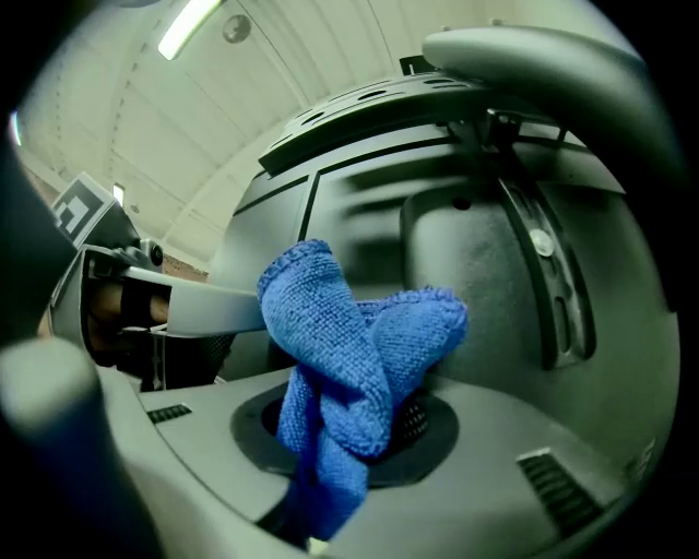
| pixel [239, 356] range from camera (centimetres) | 17.5 |
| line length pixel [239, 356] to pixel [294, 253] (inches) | 7.7 |
